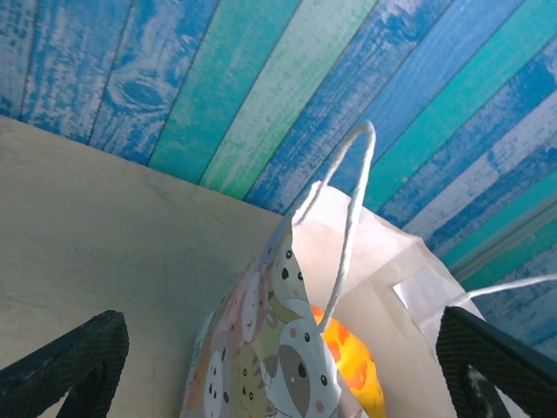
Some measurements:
Prompt: How far off is pixel (208, 65) from pixel (443, 201)?
[1] 35.0 cm
[2] 12.8 cm
[3] 57.7 cm
[4] 21.2 cm
Response: 3

Prompt: How far off is the bag located at (261, 348) from pixel (201, 103)?
[1] 104.8 cm
[2] 67.3 cm
[3] 43.2 cm
[4] 27.8 cm
Response: 3

Prompt: How far off is pixel (486, 310) from pixel (211, 352)?
[1] 82.8 cm
[2] 54.3 cm
Response: 1

Prompt: How far off is pixel (205, 45) from pixel (474, 36)?
[1] 83.7 cm
[2] 41.1 cm
[3] 20.2 cm
Response: 2

Prompt: Please identify which of pixel (205, 45) and the bag located at (261, 348) is nearest the camera.
[1] pixel (205, 45)
[2] the bag located at (261, 348)
Response: 2

